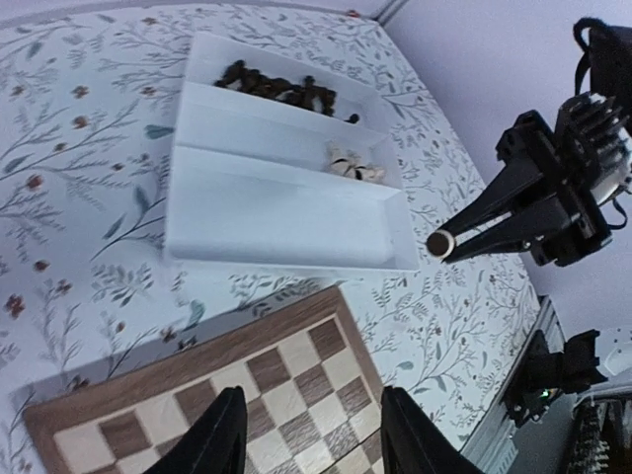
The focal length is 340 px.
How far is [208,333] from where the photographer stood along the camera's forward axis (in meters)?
0.259

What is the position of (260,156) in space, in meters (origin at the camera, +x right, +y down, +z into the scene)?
(-0.055, -0.080, 0.345)

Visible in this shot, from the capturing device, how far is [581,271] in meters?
0.540

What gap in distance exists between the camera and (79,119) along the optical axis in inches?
10.03

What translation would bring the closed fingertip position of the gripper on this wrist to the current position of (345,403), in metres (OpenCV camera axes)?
(0.028, 0.098, 0.176)

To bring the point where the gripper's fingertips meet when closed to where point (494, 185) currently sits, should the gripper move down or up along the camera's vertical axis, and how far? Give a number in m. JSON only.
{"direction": "up", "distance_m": 0.081}

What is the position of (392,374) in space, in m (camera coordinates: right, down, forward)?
(0.086, 0.154, 0.336)

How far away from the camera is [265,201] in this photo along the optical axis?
0.329 m

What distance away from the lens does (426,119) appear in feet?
1.838

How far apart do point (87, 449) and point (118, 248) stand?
158mm

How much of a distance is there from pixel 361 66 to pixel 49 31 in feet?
1.534

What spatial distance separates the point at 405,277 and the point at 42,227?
0.381 metres

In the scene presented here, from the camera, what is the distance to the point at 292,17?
1.565ft

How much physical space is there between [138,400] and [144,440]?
1.18 inches

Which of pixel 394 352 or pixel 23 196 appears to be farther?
pixel 394 352

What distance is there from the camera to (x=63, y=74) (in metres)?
0.256

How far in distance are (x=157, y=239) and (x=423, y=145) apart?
16.94 inches

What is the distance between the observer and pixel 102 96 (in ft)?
0.898

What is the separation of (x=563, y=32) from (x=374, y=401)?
66.0 cm

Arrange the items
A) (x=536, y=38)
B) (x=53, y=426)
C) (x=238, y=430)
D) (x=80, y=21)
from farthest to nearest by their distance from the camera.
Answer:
(x=536, y=38) > (x=80, y=21) > (x=53, y=426) > (x=238, y=430)

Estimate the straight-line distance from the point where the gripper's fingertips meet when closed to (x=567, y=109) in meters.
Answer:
0.149

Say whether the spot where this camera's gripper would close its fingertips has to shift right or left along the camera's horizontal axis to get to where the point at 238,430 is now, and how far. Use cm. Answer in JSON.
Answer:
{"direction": "left", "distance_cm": 2.2}

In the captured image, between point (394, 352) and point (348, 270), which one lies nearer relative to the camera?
point (348, 270)

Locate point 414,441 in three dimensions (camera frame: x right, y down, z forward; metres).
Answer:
(0.022, 0.046, 0.063)

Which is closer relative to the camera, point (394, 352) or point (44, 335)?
point (44, 335)

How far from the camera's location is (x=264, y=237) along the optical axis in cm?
31.4

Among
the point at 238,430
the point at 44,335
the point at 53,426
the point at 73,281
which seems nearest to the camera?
the point at 238,430
